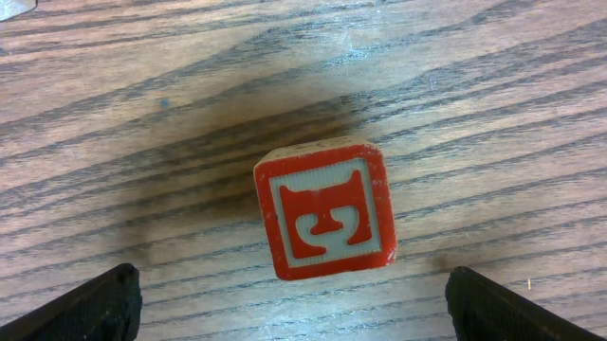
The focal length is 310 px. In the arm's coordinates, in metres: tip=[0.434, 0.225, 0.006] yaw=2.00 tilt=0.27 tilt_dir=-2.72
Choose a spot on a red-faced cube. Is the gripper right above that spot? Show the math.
Red-faced cube: at (325, 220)
Spot straight below the gripper: (300, 264)
Offset right in the picture ≈ 0.006 m
Offset up in the picture ≈ 0.027 m
Picture right, in the arm's axes = (cos(yaw), sin(yaw)) = (cos(2.00), sin(2.00)) = (-0.416, 0.909)
Picture up, in the arm's axes = (-sin(yaw), cos(yaw)) = (-0.909, -0.416)
Move = offset right × picture right + offset up × picture up = 0.006 × (-0.416, 0.909) + 0.027 × (-0.909, -0.416) = (-0.027, -0.006) m
New position = tip + move = (0.434, 0.225) + (-0.027, -0.006) = (0.407, 0.219) m
Distance to move = √((-0.027)² + (-0.006)²) = 0.028 m
Lined up (within 0.02 m)? 0.028 ≥ 0.02, so no
